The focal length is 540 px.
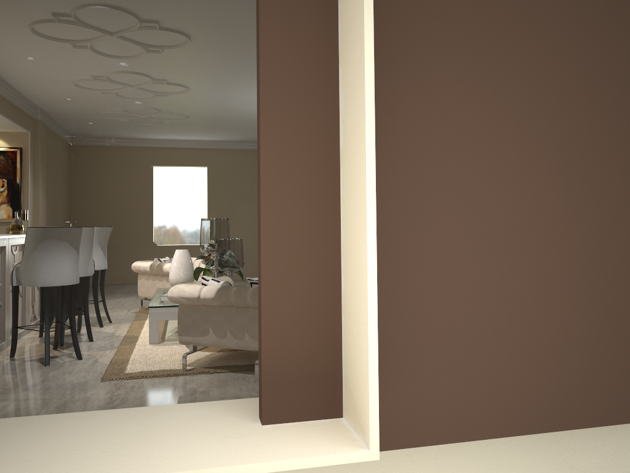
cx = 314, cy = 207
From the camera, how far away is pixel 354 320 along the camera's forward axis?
2.81ft

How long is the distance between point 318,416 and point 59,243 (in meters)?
3.34

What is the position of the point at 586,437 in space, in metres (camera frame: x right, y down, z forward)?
(0.59, 0.50, 1.18)

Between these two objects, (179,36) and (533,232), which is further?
(179,36)

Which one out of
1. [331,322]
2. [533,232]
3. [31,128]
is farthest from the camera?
[31,128]

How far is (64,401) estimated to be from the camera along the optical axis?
293 centimetres

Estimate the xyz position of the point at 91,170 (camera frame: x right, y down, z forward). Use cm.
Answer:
(-365, -59, 891)

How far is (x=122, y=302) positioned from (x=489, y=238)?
6443 mm

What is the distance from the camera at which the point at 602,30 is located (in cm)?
107

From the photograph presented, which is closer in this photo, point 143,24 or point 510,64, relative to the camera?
point 510,64

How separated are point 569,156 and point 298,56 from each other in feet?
1.80

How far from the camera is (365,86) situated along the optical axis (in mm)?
801

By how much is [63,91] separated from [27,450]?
5.72m

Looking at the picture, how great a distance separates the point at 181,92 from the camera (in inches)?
231

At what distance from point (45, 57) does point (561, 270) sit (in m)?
4.75

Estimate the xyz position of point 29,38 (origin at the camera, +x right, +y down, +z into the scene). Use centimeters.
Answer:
(-218, -129, 416)

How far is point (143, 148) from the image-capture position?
29.9 ft

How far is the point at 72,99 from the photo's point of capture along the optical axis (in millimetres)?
6176

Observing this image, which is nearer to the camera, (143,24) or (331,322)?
(331,322)

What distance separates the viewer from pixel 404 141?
96cm

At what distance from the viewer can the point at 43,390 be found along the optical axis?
10.2 feet

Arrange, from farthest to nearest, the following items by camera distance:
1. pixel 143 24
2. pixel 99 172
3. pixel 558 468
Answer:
1. pixel 99 172
2. pixel 143 24
3. pixel 558 468

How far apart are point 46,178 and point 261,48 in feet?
23.7
